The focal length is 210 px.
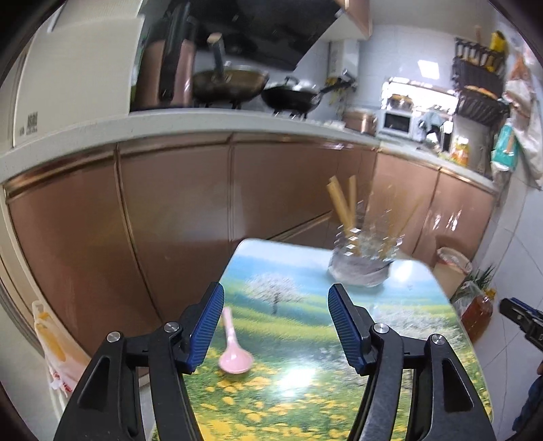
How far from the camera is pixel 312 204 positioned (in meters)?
0.815

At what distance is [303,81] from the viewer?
1236 mm

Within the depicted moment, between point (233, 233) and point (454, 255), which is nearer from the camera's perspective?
point (233, 233)

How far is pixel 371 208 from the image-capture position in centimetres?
140.0

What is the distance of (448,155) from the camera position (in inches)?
47.57

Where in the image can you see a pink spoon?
[234, 353]

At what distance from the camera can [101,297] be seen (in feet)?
1.056

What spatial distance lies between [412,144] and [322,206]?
4.224ft

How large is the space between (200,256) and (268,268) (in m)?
0.179

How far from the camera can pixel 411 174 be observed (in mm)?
1116

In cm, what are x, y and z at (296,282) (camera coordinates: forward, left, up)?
(45.8, -4.7, -11.6)

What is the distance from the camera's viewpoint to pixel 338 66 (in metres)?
1.259

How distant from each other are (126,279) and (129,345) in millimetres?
404

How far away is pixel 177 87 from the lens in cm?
32.8

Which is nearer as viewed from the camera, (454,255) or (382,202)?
(454,255)

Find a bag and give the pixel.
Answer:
(51, 343)

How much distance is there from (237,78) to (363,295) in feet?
2.351

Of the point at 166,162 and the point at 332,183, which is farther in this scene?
the point at 332,183

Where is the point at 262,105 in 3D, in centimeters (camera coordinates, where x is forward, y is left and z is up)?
(107.2, 7.4, 73.8)
